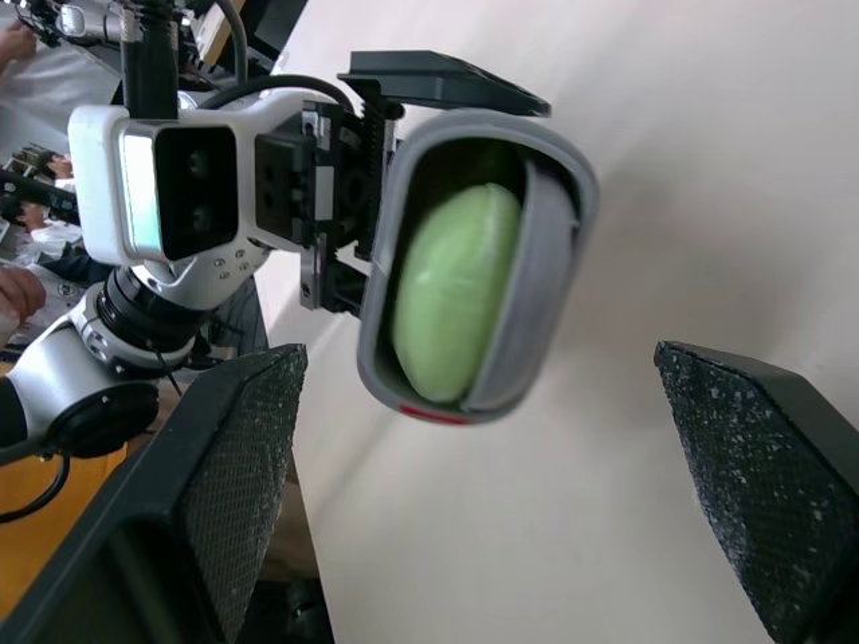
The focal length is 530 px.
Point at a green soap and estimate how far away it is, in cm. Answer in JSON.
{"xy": [458, 262], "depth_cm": 10.1}
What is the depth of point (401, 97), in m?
0.173
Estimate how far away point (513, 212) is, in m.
0.103
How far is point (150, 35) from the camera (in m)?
0.159
